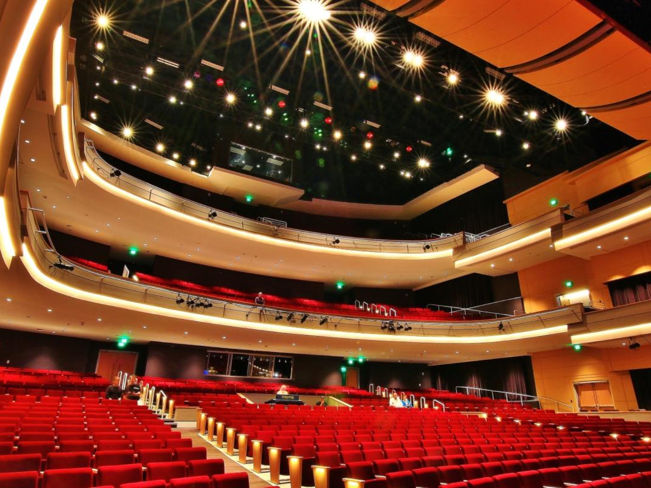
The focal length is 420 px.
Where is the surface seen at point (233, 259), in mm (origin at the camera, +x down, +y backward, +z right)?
(586, -15784, -3472)

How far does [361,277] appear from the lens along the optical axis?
699 inches

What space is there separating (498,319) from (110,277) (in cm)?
1151

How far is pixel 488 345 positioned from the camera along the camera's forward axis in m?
14.0

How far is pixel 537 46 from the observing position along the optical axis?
162 inches

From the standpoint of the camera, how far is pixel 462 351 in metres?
14.9

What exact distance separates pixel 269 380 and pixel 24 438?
12190 millimetres

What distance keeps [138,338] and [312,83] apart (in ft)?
31.9

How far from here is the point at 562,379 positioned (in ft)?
43.9

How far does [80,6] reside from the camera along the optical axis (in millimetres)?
8472

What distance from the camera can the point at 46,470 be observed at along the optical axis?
309cm

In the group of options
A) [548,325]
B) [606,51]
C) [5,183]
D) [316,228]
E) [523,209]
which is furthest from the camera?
[316,228]

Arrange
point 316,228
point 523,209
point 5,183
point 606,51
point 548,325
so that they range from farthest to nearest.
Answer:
1. point 316,228
2. point 523,209
3. point 548,325
4. point 5,183
5. point 606,51

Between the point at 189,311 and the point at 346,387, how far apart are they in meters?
7.63

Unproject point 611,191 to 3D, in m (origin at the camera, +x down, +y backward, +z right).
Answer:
(-1.60, -12.81, 8.76)

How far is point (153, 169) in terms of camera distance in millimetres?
14934

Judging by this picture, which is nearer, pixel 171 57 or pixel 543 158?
pixel 171 57

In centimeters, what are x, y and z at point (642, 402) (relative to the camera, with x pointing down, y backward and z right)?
(440, -1158, 877)

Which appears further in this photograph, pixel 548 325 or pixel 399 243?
pixel 399 243

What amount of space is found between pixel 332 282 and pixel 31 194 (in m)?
11.5

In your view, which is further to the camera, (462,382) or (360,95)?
(462,382)

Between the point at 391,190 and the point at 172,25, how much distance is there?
1091cm

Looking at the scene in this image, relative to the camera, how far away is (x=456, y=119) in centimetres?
1163
